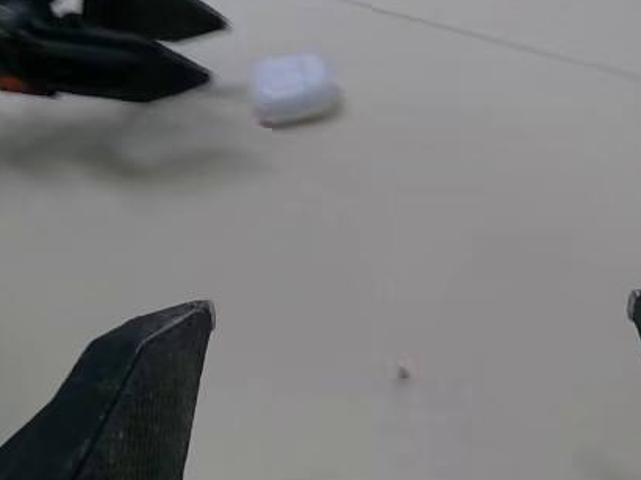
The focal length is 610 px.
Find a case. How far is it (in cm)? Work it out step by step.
Location: (294, 88)
Edge pixels: (250, 97), (333, 81)
Size in the image = √((333 − 250)² + (97 − 81)²) = 85 px
True size ≈ 4.4 cm
Distance from the camera = focal length × true size / size in the image = 610 × 4.4 / 85 = 31.6 cm
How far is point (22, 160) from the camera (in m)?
0.312
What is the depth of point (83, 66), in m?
0.263
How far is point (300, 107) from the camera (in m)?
0.315
